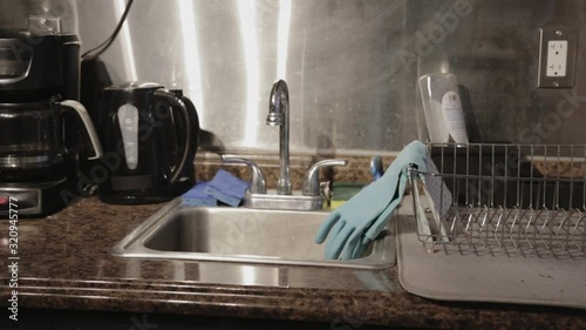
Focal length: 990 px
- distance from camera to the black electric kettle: 1.87 m.
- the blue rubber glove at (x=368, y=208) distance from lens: 1.67 m.
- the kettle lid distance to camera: 1.87 m.
